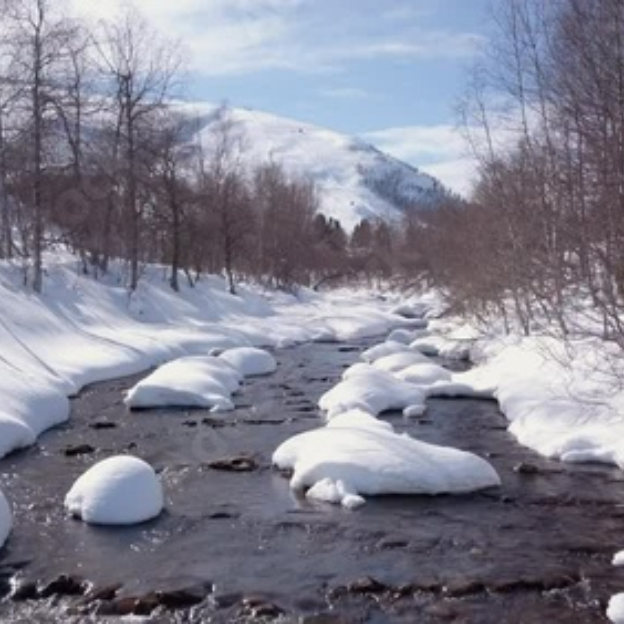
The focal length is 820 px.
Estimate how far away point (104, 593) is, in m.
8.00
